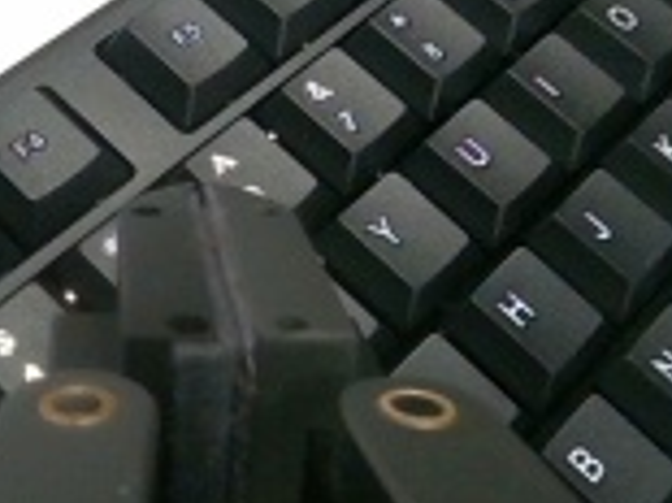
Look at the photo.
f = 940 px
- Answer this for the image: the surface at x=158, y=10 closer to the camera than the surface at x=431, y=435? Write 1 for yes and 0 for no.
- 0
- distance camera the surface at x=444, y=23
[centimeters] Round it. Reply in plain English.
- The camera is 15 cm from the surface at x=444, y=23.
- Compute the depth of the surface at x=84, y=435 in camera coordinates. [centimeters] Round it. Reply in plain English.
- About 7 cm from the camera.
- which one closer to camera, the surface at x=67, y=470 or the surface at x=661, y=301? Reply in plain English.
- I'd say the surface at x=67, y=470.
